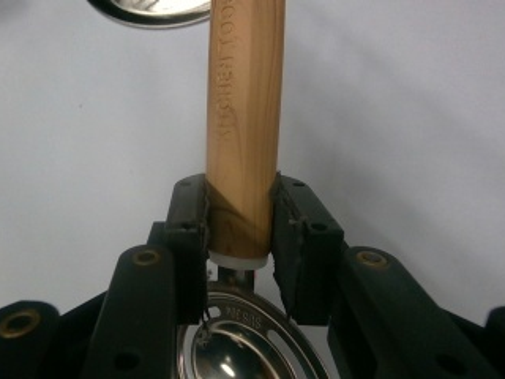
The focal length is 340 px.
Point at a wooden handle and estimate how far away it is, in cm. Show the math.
Position in the image: (245, 19)
Endpoints: (207, 130), (277, 132)
Size in the image = √((277 - 207)² + (132 - 130)²) = 70 px
Actual size ≈ 1.9 cm
Distance from the camera = focal length · actual size / size in the image = 340 · 1.9 / 70 = 9.2 cm
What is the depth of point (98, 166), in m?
0.19
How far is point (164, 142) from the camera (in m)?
0.19
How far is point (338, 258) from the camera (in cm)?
7.5
